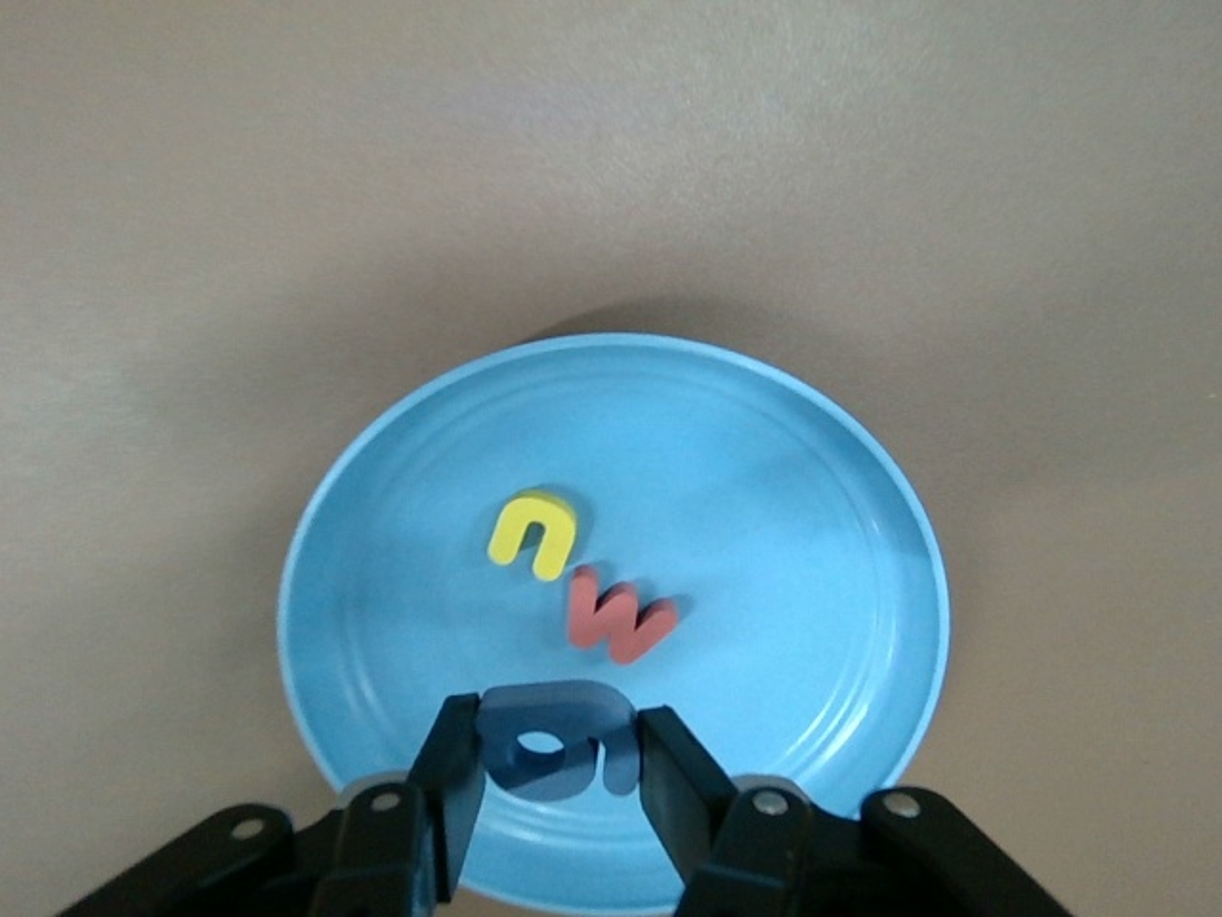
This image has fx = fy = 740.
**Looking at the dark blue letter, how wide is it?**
0.030 m.

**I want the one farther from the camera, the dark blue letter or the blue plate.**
The blue plate.

